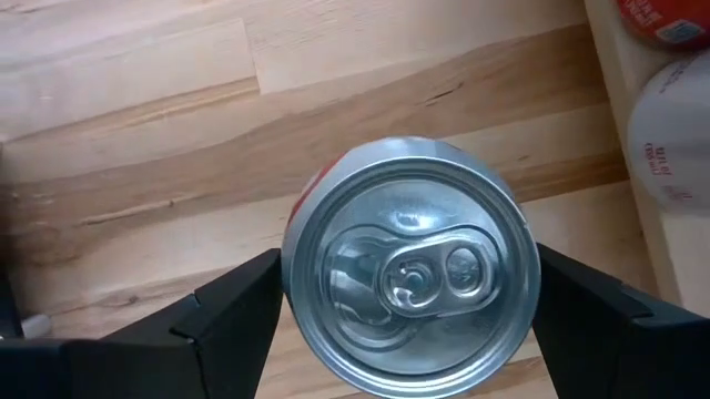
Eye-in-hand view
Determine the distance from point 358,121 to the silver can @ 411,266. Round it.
About 13 cm.
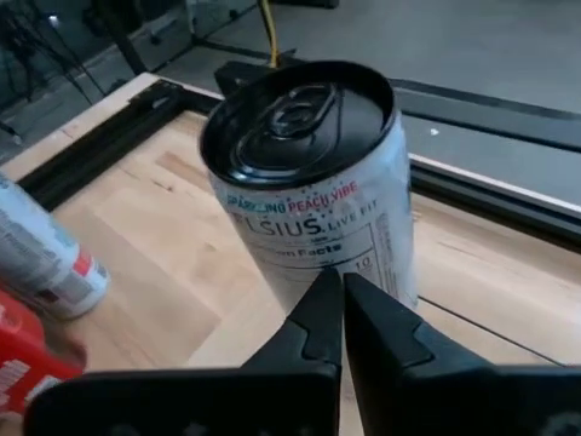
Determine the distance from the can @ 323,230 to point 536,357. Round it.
About 21 cm.
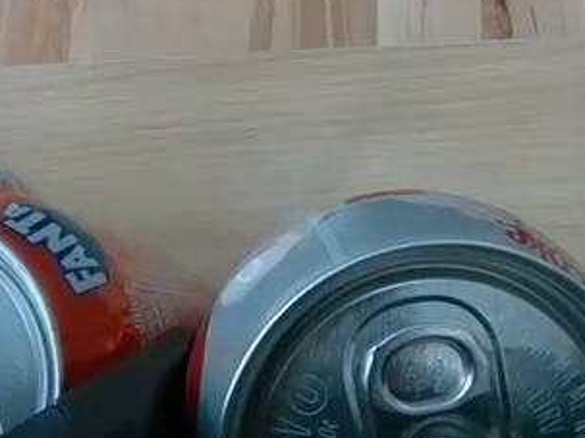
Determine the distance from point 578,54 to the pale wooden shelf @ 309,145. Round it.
About 10 cm.
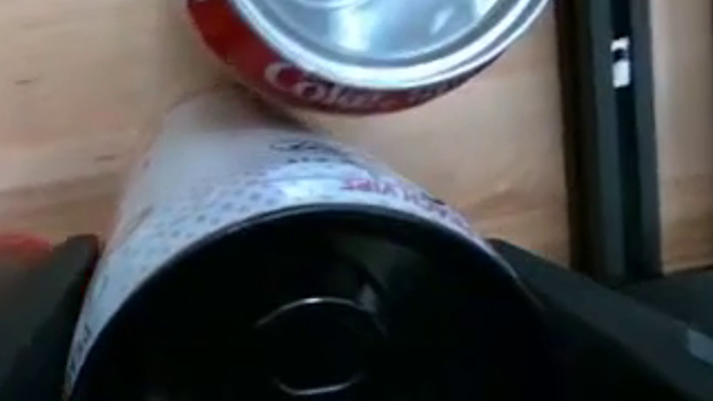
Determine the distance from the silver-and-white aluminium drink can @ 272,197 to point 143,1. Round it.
About 15 cm.
